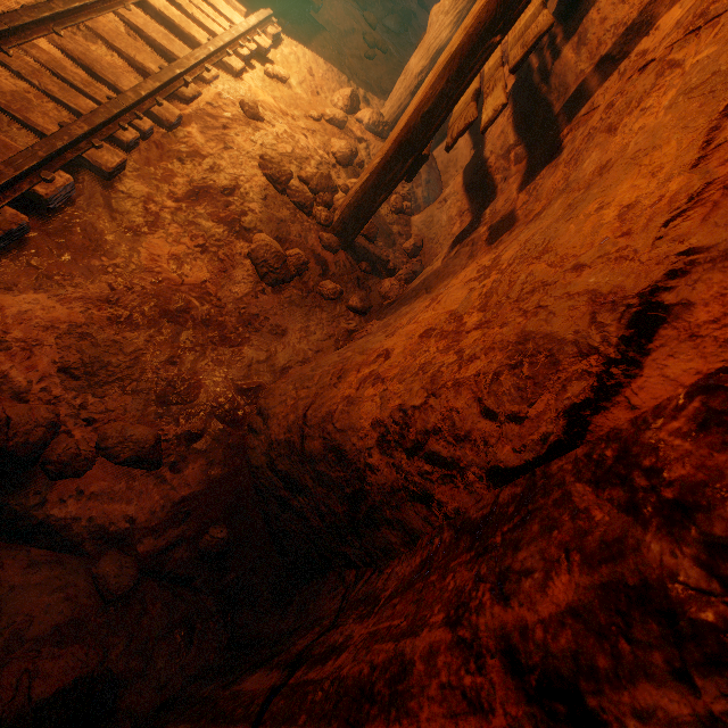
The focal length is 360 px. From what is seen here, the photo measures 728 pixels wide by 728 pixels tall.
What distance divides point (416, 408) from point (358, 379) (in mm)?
481

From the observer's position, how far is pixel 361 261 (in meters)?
3.47

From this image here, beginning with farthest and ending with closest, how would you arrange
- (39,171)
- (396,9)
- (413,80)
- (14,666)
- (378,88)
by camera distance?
1. (396,9)
2. (378,88)
3. (413,80)
4. (39,171)
5. (14,666)

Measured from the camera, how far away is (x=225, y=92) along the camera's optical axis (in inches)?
133

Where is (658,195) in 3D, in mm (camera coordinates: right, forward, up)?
(870, 1077, 500)

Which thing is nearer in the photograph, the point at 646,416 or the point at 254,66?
the point at 646,416

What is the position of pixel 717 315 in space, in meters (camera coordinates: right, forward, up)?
(0.67, 0.69, 0.09)

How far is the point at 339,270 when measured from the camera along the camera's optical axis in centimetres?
324

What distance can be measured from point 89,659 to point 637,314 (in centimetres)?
196

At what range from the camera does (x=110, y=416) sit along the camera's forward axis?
1857 millimetres

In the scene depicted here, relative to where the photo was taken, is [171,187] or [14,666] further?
[171,187]

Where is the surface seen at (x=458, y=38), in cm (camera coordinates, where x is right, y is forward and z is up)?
(55, 211, 189)

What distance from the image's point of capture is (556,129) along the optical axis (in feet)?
7.97

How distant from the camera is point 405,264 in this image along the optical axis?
12.9 feet

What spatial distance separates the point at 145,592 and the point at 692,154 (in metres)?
2.61

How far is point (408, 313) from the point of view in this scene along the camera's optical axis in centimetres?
239

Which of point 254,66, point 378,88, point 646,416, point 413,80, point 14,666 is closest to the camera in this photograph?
point 646,416

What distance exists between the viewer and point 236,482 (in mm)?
1959

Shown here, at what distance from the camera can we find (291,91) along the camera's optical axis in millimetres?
4195

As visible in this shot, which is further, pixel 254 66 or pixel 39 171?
pixel 254 66

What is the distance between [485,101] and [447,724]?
8.38 ft

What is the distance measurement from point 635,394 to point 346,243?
112 inches

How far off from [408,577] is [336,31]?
280 inches
